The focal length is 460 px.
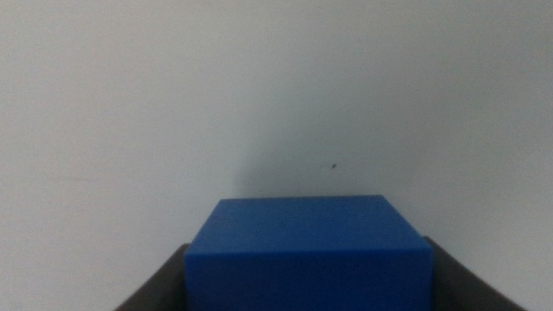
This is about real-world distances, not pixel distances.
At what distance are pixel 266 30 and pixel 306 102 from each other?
0.084ft

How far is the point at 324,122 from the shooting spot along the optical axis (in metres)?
0.147

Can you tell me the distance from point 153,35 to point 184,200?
53 millimetres

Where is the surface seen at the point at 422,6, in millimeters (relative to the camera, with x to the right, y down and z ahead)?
(46, -47, 143)

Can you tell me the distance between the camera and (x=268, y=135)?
5.81 inches

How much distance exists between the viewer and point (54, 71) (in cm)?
14.7

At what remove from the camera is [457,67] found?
5.68 inches

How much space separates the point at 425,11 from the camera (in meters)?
0.143

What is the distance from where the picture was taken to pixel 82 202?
15.1 centimetres

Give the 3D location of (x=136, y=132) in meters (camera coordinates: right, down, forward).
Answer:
(-0.044, -0.007, 0.148)

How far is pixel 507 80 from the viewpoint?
5.69 inches

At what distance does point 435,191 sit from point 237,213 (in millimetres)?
66

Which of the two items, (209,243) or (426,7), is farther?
(426,7)

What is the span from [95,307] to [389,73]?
4.86 inches

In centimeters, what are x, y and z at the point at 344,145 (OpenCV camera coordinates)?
(2.2, -0.3, 14.7)

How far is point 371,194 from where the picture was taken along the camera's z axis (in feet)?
0.489

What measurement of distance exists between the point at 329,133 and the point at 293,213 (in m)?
0.034

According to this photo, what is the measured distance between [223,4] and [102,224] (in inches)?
3.18

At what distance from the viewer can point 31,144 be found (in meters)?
0.150

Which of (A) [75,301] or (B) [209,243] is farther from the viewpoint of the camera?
(A) [75,301]

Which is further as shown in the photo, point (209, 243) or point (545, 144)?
point (545, 144)
